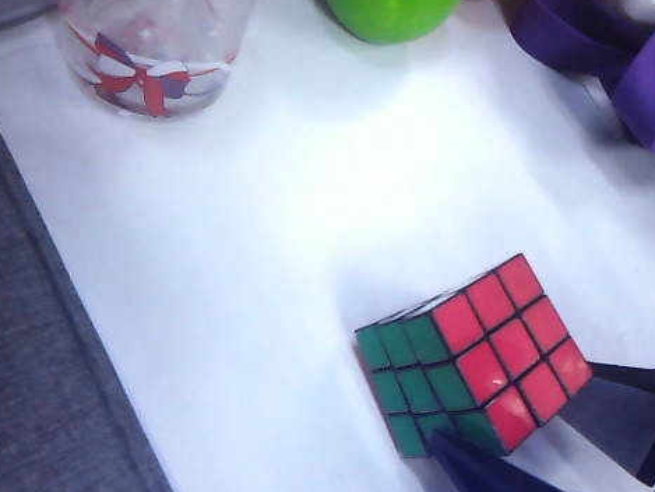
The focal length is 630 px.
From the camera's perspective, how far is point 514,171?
0.35 metres

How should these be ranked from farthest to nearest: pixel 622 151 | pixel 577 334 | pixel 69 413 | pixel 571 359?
1. pixel 622 151
2. pixel 577 334
3. pixel 571 359
4. pixel 69 413

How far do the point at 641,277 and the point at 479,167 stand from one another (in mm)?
114

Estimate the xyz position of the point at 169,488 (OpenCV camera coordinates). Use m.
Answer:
(-0.055, 0.084, 0.224)

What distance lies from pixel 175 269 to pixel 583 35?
0.887 feet

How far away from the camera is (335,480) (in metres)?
0.25

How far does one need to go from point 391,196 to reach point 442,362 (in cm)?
11.5

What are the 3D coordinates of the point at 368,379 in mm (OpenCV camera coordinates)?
(18, 58, 275)

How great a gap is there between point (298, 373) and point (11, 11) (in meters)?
0.20

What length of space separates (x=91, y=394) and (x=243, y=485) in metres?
0.07

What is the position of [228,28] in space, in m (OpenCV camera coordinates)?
(-0.039, -0.085, 0.253)

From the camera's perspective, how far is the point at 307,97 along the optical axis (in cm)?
32.6

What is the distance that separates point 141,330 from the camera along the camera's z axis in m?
0.25

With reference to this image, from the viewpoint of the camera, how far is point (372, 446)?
0.26 m

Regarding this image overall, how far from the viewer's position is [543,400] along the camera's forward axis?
229 millimetres

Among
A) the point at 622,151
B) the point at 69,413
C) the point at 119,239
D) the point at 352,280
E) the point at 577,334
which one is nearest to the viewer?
the point at 69,413

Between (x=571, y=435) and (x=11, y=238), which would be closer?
(x=11, y=238)

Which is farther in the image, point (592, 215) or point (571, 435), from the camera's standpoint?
point (592, 215)

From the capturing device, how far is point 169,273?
26.5 centimetres

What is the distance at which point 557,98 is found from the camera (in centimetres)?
39.1

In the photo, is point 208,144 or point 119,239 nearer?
point 119,239

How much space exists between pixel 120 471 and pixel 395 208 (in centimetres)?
17.3

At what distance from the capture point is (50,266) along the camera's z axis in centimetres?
23.3
